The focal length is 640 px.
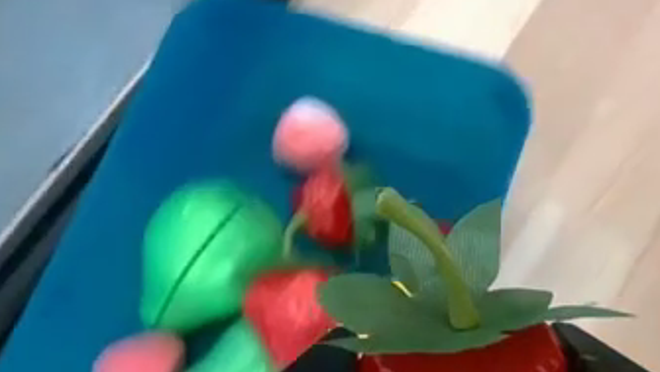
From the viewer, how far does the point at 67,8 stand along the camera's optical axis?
4.440ft

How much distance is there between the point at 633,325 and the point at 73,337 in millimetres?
203

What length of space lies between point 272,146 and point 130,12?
117.0 cm

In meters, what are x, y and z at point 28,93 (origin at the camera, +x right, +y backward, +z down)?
(-0.566, -1.288, -0.171)

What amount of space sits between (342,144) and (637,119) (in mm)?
128

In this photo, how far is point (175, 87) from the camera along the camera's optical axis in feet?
0.742

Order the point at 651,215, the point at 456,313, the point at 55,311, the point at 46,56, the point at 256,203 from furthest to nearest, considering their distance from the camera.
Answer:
the point at 46,56
the point at 651,215
the point at 256,203
the point at 55,311
the point at 456,313

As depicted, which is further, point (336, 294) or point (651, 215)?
point (651, 215)

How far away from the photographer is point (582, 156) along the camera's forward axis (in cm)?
26.3

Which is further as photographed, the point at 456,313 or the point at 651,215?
the point at 651,215

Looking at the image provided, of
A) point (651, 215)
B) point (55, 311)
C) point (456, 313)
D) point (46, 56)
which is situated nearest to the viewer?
point (456, 313)

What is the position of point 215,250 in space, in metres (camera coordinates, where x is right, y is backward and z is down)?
(-0.038, -0.216, 0.022)

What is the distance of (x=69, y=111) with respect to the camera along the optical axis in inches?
49.80

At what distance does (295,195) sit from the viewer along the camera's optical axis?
240mm

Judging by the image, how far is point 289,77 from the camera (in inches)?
9.93

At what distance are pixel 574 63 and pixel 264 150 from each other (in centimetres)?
14.2

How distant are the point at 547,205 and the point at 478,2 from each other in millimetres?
103

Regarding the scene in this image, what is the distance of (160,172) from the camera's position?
232 mm

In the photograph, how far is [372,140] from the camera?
268 millimetres

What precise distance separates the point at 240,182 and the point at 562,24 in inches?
6.34

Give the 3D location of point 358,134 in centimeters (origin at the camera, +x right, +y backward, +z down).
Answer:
(1.2, -26.8, -2.1)

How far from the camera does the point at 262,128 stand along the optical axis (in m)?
0.278

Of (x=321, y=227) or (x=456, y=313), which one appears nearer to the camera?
(x=456, y=313)
